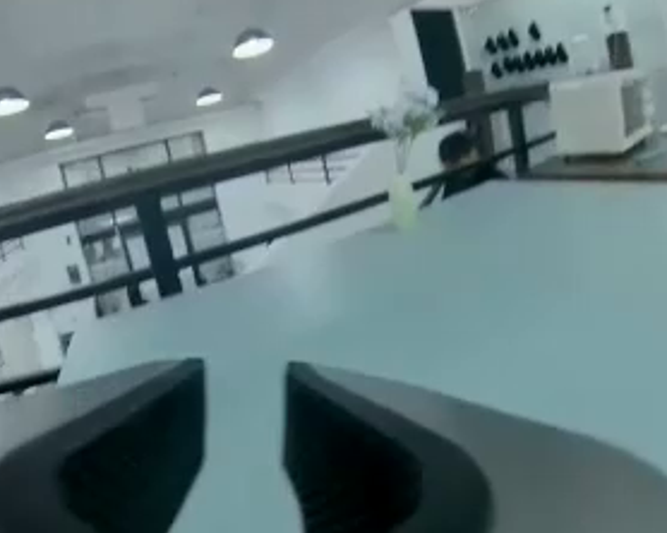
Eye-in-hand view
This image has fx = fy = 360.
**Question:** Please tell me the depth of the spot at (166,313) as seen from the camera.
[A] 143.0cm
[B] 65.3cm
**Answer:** [B] 65.3cm

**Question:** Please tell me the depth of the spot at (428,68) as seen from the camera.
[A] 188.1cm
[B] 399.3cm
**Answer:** [B] 399.3cm

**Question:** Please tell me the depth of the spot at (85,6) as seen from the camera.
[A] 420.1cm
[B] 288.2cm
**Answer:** [B] 288.2cm

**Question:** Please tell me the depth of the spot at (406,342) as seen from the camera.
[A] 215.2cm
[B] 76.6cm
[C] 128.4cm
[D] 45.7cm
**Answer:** [D] 45.7cm

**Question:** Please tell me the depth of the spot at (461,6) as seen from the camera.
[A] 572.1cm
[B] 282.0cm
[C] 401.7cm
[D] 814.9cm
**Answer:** [C] 401.7cm

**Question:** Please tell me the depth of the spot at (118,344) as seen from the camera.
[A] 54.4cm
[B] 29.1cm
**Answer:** [A] 54.4cm

